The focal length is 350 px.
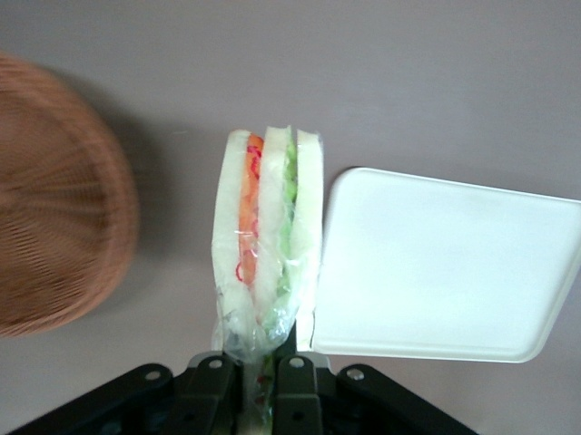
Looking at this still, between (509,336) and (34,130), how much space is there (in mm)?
676

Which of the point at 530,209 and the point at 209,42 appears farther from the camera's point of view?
the point at 530,209

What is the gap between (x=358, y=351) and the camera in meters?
0.508

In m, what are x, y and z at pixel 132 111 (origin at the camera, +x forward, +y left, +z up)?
(0.374, 0.172, 0.119)

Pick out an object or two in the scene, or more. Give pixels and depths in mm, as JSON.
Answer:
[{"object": "sandwich", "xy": [269, 235], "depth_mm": 131}, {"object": "basket", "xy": [54, 195], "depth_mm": 378}, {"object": "tray", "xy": [445, 268], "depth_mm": 482}]

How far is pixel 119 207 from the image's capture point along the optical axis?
1.148 feet

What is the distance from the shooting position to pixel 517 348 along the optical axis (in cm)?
54.5

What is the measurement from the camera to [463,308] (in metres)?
0.507

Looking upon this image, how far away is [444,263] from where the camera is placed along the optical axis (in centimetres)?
47.9

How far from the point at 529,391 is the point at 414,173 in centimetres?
43.9

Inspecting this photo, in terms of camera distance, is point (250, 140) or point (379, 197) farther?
point (379, 197)

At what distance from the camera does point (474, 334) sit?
52.5 centimetres

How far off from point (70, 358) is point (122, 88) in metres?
0.353

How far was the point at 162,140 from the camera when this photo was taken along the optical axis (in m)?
0.387

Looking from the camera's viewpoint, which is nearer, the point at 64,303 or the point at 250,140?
the point at 250,140

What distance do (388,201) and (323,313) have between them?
17.3 centimetres

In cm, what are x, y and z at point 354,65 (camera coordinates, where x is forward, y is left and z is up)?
(38.6, -6.8, 17.3)

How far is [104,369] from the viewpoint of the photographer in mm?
472
